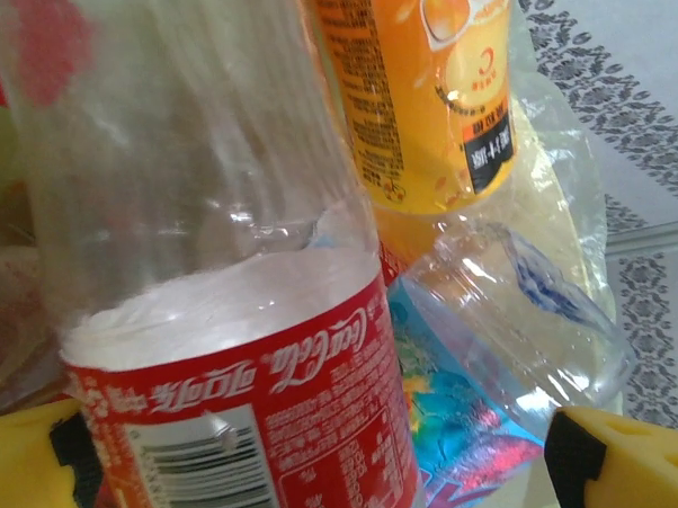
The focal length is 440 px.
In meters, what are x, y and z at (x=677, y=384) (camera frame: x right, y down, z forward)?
(0.530, 0.205, 0.701)

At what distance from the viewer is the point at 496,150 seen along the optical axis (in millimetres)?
147

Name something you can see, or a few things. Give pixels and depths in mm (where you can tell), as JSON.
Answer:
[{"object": "red label", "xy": [240, 418], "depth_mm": 66}, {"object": "blue label", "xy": [454, 428]}]

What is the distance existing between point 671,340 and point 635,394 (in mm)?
105

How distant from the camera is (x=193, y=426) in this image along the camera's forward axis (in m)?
0.06

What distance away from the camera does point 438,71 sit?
127 mm

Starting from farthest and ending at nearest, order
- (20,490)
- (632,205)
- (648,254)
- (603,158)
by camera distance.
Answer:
1. (648,254)
2. (632,205)
3. (603,158)
4. (20,490)

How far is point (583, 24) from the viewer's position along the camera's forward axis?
1.297 ft

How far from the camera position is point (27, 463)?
68mm

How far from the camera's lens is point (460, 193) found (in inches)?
5.93

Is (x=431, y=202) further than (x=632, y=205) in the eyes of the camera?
No

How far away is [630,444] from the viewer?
7.3 cm

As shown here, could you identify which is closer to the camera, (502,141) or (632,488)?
(632,488)

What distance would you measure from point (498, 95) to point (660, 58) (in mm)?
403

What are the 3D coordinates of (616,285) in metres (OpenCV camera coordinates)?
(0.503, 0.057, 0.812)

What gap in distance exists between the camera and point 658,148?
0.56m

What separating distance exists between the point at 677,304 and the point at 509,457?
78.8 cm

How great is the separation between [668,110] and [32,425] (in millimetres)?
615
